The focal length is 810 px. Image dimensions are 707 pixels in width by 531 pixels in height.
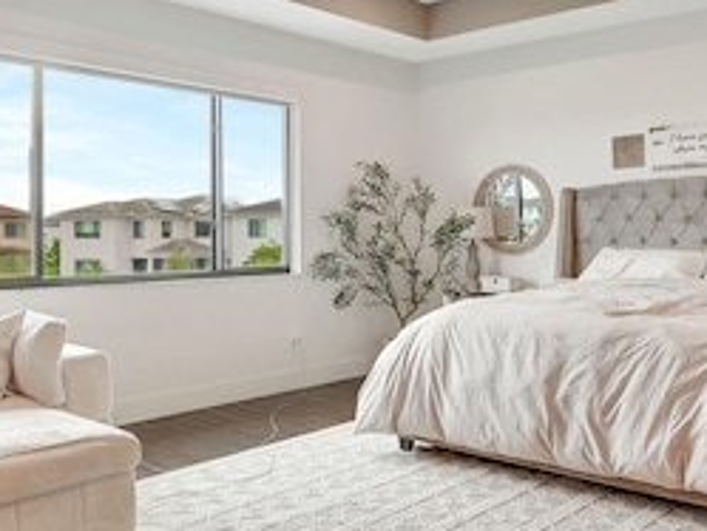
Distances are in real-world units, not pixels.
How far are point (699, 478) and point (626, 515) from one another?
35 cm

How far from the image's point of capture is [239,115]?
5.84 metres

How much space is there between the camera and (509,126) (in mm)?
6439

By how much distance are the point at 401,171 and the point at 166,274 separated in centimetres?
245

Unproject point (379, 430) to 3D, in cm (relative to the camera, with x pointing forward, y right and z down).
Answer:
(418, 14, 84)

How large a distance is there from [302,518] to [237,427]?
1597 mm

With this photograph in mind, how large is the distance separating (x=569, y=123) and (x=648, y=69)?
0.70 meters

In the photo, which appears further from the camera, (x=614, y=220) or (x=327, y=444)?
(x=614, y=220)

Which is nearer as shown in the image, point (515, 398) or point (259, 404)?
point (515, 398)

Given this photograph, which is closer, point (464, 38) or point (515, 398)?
point (515, 398)

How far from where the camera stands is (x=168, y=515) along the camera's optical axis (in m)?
3.42

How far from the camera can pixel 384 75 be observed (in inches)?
266

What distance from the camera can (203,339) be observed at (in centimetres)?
547

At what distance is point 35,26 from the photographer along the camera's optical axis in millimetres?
4560

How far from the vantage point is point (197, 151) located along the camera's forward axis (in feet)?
18.5

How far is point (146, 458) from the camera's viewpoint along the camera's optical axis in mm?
4241

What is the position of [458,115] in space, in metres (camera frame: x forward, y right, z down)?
(6.76, 0.89, -1.27)

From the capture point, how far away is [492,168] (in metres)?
6.54

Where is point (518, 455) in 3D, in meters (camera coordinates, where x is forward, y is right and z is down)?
(3.70, 0.75, 0.86)

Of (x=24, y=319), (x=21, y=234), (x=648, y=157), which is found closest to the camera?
(x=24, y=319)

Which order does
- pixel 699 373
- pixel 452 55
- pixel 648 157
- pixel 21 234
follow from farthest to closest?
pixel 452 55
pixel 648 157
pixel 21 234
pixel 699 373

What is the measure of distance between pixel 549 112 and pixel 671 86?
3.14 ft

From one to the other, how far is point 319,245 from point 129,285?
5.37ft
